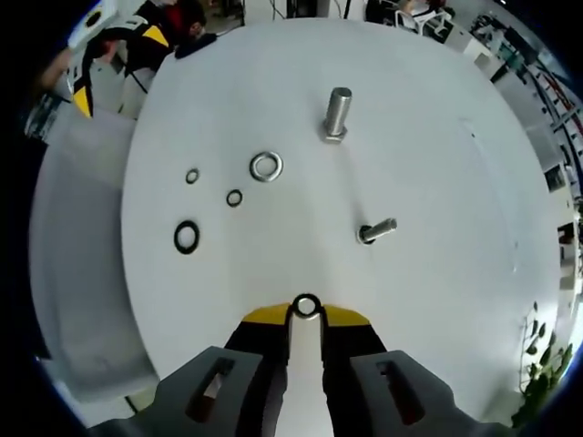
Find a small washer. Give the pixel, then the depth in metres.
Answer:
(307, 306), 0.120 metres

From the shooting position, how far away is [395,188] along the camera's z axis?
0.616 ft

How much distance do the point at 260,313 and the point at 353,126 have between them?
217mm

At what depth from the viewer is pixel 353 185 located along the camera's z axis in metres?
0.188

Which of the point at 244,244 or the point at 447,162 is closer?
the point at 244,244

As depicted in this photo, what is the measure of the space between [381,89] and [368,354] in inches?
12.62

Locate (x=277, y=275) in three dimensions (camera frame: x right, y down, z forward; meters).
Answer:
(-0.019, 0.048, 0.169)

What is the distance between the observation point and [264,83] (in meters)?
0.224

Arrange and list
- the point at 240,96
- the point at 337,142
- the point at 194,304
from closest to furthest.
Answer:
the point at 194,304 → the point at 337,142 → the point at 240,96

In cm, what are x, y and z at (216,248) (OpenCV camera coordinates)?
(-7.9, 2.6, 17.5)

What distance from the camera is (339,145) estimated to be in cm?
19.8

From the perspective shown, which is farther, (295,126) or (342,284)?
(295,126)

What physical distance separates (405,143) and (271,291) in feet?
0.753

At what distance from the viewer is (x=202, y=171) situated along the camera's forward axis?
193 millimetres

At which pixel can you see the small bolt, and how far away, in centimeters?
[375,230], 14.7 centimeters

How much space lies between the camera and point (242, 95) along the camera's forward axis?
219 millimetres

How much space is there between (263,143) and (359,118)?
122mm

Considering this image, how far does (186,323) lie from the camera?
0.157 meters

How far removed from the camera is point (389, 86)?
22.9 centimetres
